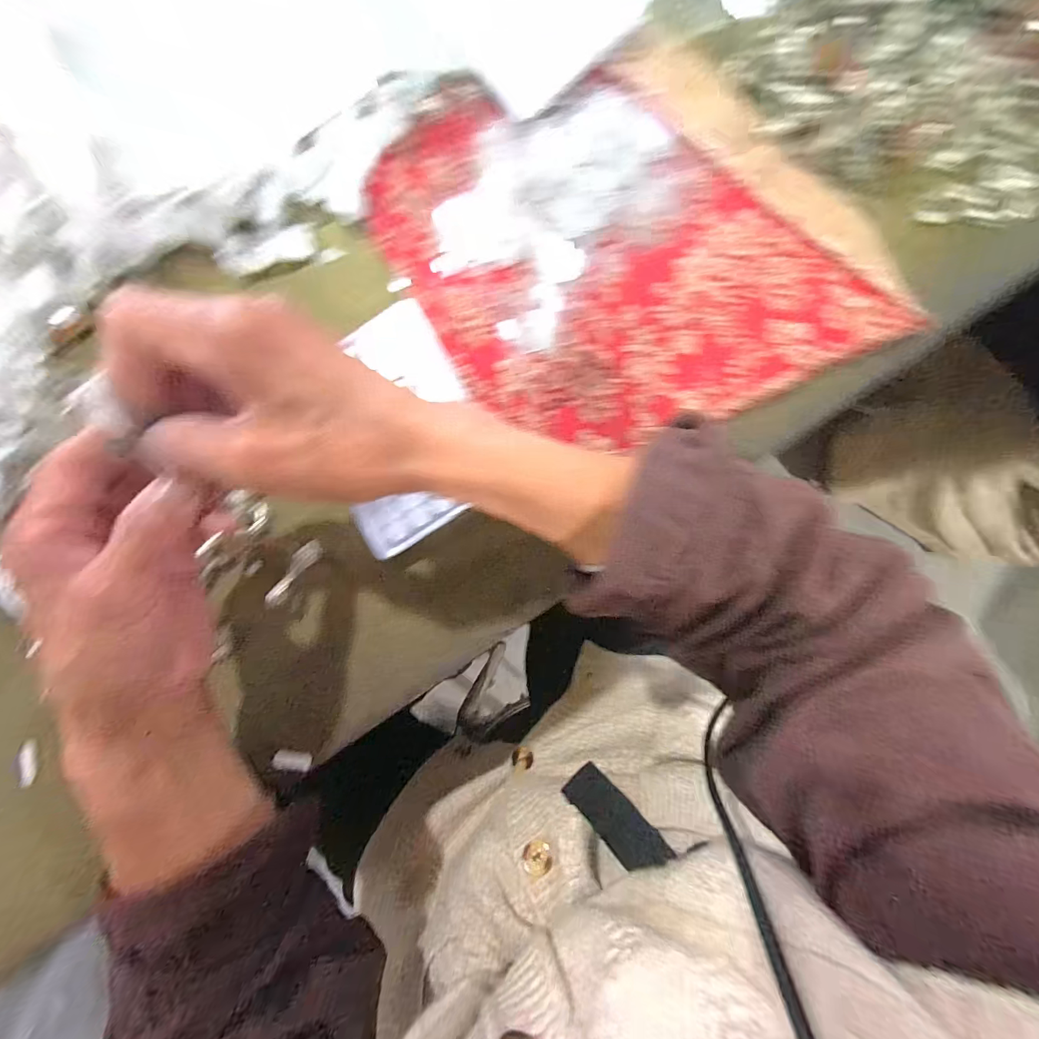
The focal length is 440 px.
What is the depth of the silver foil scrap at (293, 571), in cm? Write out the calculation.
Opposite edges: (318, 541), (265, 605)
Actual size: about 5.1 cm
Size in pixels = sqrt((318 - 265)^2 + (605 - 541)^2) = 83 px
Distance from the camera = focal length * actual size / size in pixels = 440 * 5.1 / 83 = 27.0 cm
